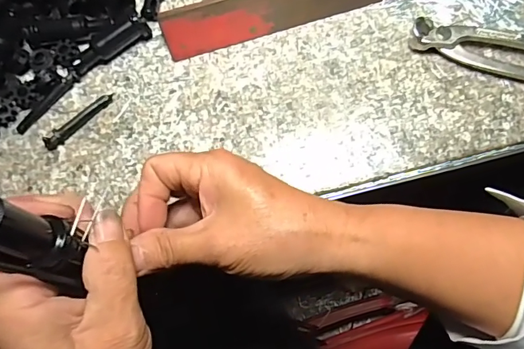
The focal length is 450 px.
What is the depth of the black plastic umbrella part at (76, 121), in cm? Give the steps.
Opposite edges: (45, 146), (113, 98)
Physical size: about 6.4 cm
Size in pixels = sqrt((113 - 45)^2 + (146 - 98)^2) = 83 px
Depth = focal length * physical size / size in pixels = 450 * 6.4 / 83 = 34.7 cm
